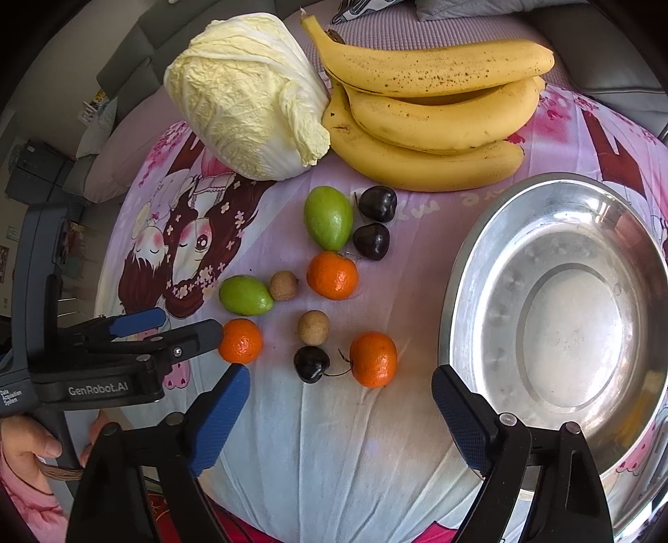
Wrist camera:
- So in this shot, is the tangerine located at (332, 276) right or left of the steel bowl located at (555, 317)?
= left
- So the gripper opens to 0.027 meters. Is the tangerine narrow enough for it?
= No.
